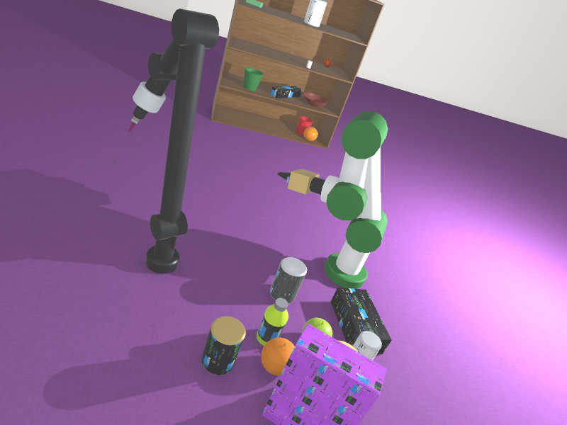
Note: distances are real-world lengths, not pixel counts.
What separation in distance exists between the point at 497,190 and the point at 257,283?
6.088 ft

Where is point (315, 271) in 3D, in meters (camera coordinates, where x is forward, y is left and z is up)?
(1.270, -0.098, -0.183)

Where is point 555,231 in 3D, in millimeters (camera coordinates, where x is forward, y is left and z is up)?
(2139, -1419, -102)

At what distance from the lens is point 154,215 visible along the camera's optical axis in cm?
100.7

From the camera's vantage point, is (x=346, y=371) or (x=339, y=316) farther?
(x=339, y=316)

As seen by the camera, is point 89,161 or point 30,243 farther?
point 89,161

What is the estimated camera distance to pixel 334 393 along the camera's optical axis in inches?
28.53

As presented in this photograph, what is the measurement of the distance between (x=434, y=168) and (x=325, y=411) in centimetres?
193.3

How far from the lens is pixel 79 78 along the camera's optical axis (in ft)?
6.343

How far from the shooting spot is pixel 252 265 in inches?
47.51

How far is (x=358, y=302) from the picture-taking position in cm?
111.9

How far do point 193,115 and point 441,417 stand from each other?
896 mm

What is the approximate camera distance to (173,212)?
991mm

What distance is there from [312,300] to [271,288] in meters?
0.128

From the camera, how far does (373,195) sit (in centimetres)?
112.3

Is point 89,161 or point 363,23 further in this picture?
point 363,23

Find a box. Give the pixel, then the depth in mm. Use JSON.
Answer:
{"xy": [324, 384], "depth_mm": 726}

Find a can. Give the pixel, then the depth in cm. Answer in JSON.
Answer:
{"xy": [223, 345], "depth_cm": 82.2}

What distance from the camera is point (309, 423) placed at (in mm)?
783
